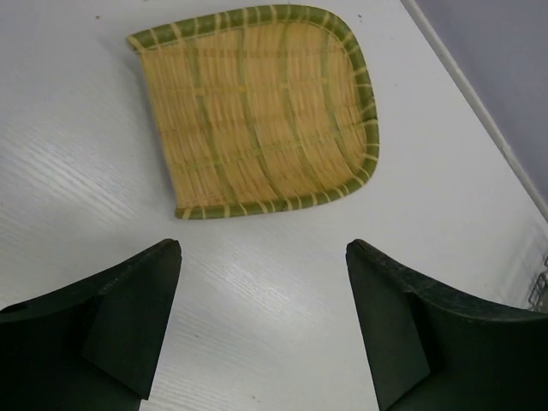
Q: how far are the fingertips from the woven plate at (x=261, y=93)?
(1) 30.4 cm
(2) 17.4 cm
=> 2
